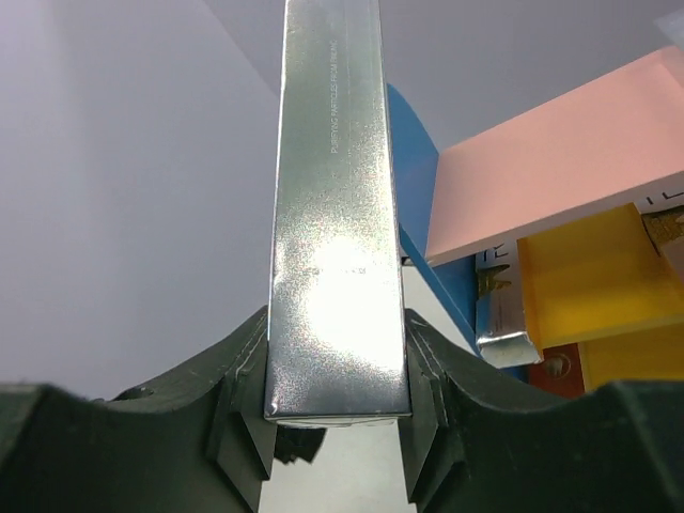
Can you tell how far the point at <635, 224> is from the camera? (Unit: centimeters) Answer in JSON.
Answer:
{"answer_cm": 41.3}
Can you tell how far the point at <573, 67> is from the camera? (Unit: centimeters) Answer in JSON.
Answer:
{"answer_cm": 57.1}
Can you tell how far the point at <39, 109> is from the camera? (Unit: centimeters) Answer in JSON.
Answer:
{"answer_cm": 64.4}
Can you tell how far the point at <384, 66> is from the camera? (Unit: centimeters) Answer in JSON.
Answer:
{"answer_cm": 15.8}
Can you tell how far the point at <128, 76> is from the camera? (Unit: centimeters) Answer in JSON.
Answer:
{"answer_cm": 73.0}
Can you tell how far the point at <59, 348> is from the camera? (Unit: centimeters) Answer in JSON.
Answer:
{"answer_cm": 67.9}
